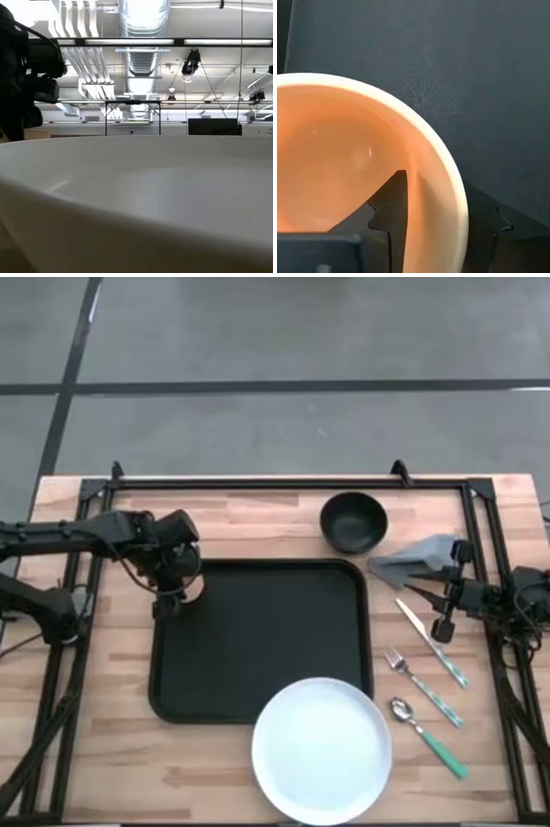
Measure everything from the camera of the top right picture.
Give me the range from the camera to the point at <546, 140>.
196 mm
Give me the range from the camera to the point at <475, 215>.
74 mm
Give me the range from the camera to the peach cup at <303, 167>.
131 mm
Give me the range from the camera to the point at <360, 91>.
66 mm
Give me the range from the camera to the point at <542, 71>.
195 mm
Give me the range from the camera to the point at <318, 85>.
66 mm
